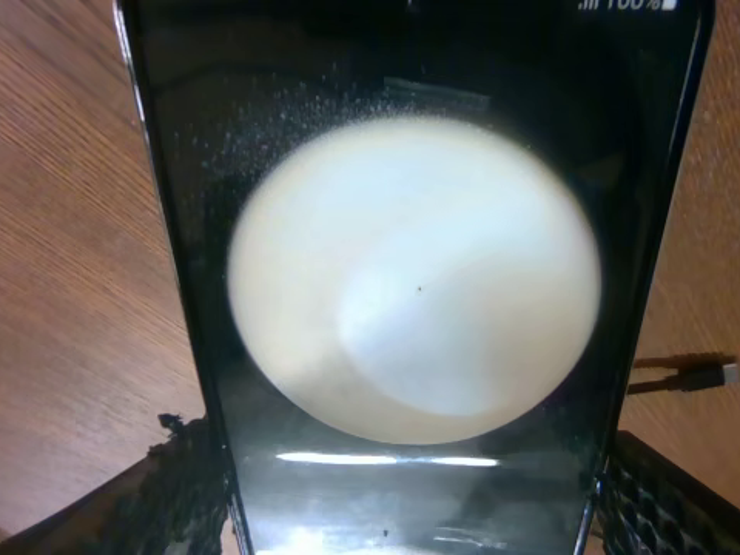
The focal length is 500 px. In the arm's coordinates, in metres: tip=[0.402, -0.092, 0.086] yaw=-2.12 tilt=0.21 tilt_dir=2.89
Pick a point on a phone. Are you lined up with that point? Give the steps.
Phone: pixel (413, 293)
Where the gripper would land: (416, 455)
Gap right in the picture: about 0.000 m
Gap up in the picture: about 0.038 m
Picture right, in the arm's axes = (cos(yaw), sin(yaw)) = (cos(-2.12), sin(-2.12)) = (-0.522, -0.853)
Picture up, in the arm's axes = (-sin(yaw), cos(yaw)) = (0.853, -0.522)
Move = gap right * picture right + gap up * picture up = 0.000 * (-0.522, -0.853) + 0.038 * (0.853, -0.522) = (0.032, -0.020) m
Goal = tip + move = (0.402, -0.092) + (0.032, -0.020) = (0.434, -0.112) m
Distance to move = sqrt(0.032^2 + (-0.020)^2) = 0.038 m
Lined up (within 0.02 m)? 0.038 >= 0.02, so no
